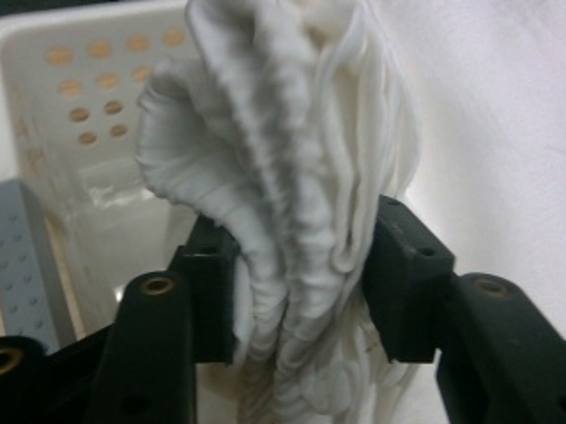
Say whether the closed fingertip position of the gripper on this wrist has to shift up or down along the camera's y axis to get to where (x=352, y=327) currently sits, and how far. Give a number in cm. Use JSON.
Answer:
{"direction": "down", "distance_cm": 2.1}

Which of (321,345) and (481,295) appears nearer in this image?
(481,295)

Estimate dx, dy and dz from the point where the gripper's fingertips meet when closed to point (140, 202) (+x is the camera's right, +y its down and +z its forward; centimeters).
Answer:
(-7.8, -1.3, 8.1)

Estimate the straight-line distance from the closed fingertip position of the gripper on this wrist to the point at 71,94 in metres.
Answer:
0.116

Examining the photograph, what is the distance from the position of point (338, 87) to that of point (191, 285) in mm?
54

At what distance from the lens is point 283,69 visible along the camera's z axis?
8.2cm

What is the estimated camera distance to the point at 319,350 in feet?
0.307

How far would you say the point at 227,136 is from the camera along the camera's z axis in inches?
3.71

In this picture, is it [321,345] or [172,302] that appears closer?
[172,302]

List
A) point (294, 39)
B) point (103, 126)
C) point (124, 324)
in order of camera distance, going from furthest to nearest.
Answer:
1. point (103, 126)
2. point (294, 39)
3. point (124, 324)

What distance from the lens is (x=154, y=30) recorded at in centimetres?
15.1

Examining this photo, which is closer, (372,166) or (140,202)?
(372,166)

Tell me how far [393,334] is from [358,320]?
0.58 inches

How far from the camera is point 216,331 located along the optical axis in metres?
0.082

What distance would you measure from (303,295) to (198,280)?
0.082ft

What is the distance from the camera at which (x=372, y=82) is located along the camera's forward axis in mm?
88

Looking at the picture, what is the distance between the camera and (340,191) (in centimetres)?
8.6

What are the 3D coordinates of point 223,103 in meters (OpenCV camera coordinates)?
(-0.014, -0.026, 0.090)

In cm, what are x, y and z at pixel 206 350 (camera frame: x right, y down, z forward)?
(-1.7, 3.0, 8.3)

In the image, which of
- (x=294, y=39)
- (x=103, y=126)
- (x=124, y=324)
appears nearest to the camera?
(x=124, y=324)

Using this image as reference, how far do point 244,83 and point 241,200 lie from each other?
27mm

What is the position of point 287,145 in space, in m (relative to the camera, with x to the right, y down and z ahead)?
(0.001, -0.015, 0.085)

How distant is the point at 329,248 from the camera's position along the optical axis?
3.43 inches

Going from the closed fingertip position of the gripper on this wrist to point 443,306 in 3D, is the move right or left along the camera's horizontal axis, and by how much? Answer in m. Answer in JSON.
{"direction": "right", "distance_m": 0.026}

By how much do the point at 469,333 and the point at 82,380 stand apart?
65 mm

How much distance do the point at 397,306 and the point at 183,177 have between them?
6.2 cm

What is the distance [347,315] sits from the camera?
0.308 feet
